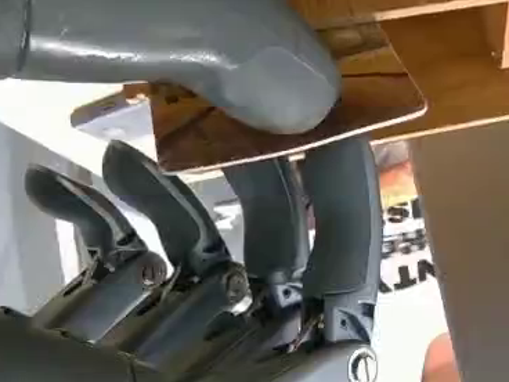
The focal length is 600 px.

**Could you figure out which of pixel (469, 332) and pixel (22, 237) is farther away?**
Pixel (22, 237).

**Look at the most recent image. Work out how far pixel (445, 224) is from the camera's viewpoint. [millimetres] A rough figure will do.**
Approx. 269mm.

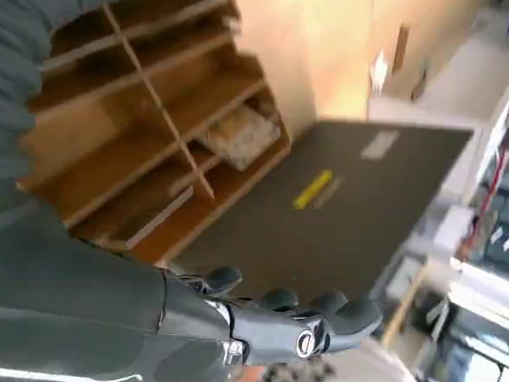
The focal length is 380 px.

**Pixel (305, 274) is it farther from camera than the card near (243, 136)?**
Yep.

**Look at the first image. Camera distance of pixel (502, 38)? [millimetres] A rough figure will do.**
Approx. 150mm.

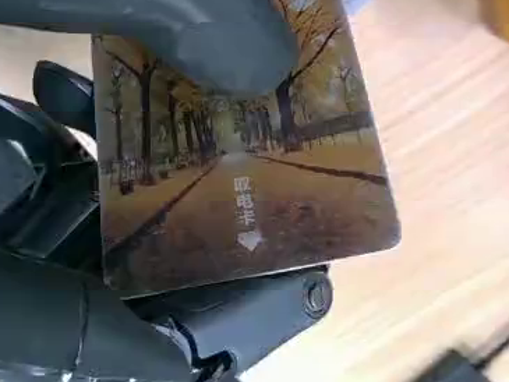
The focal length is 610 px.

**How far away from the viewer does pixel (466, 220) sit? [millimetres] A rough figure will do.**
Approx. 322mm.

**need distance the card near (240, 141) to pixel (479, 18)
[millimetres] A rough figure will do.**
Approx. 173mm.

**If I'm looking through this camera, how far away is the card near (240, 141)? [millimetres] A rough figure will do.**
Approx. 123mm.

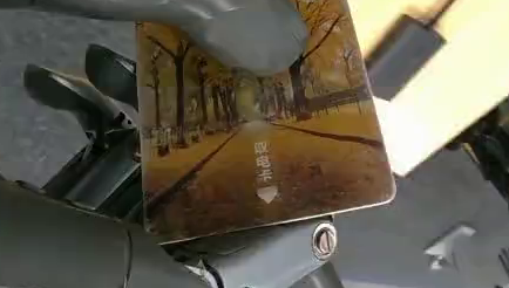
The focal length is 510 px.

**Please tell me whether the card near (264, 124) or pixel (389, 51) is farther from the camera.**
Pixel (389, 51).

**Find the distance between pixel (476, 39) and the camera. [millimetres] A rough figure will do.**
Approx. 450mm.

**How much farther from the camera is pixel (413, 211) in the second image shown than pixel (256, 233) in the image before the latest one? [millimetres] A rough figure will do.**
269mm.

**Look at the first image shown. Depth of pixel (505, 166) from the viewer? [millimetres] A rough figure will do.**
Approx. 275mm.

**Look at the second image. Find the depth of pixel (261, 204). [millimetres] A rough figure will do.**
Approx. 494mm.

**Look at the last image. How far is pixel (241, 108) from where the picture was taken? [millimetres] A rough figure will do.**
Approx. 123mm.

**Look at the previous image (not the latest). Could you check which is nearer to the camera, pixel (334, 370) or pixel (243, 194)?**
Pixel (243, 194).

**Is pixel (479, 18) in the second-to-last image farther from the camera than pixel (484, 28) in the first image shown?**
Yep.

